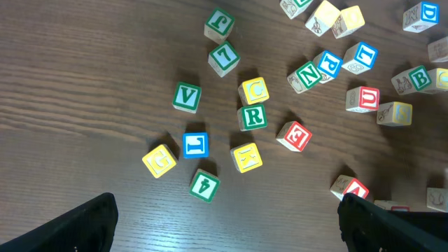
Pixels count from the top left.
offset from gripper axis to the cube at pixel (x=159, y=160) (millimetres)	left: 79, down: 84
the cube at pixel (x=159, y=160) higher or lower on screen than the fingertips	higher
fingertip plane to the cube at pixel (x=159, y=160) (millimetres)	154
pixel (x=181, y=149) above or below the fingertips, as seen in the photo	above
